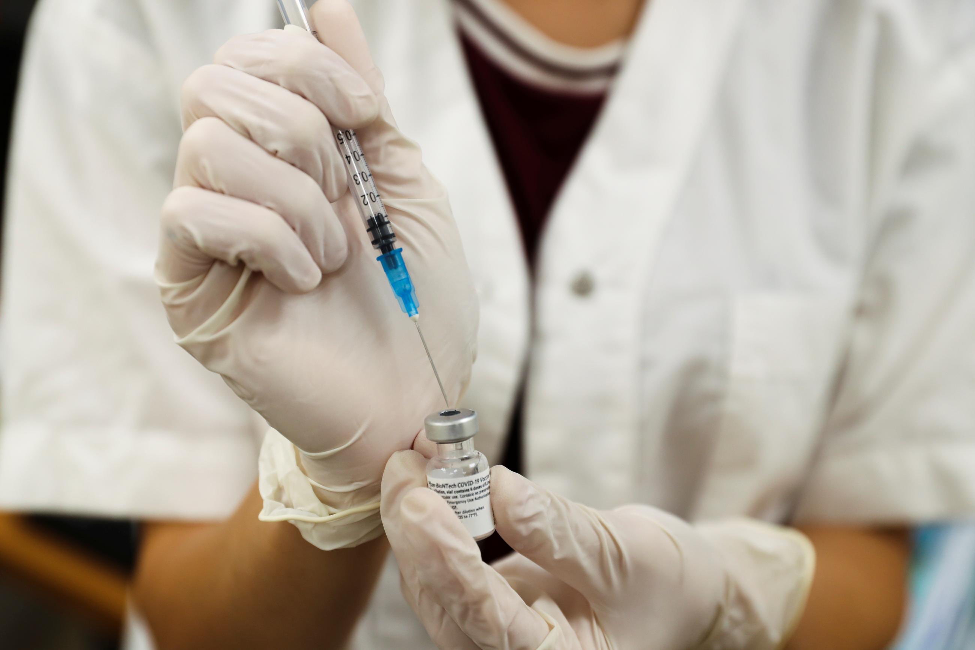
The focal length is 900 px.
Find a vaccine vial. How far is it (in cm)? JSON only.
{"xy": [460, 469], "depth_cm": 22.1}
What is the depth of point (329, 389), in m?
0.23
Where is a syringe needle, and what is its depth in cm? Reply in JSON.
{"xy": [431, 362], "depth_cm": 24.0}
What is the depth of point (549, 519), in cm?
22.8
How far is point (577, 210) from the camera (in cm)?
35.3
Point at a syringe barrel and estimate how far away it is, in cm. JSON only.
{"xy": [365, 191], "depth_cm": 23.7}
